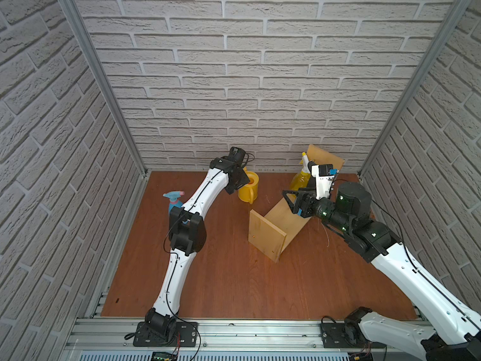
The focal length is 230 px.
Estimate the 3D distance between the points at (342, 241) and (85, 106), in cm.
111.1
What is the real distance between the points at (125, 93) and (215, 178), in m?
0.589
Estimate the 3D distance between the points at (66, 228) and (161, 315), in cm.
40.4
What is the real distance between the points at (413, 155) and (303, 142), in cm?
44.6
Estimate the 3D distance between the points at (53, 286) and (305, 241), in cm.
88.0
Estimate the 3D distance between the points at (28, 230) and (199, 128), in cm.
71.2
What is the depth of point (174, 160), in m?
1.221
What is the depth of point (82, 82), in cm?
79.2
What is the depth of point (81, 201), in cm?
78.8
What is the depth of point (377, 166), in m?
1.153
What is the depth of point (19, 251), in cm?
56.8
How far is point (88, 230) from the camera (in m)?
0.830
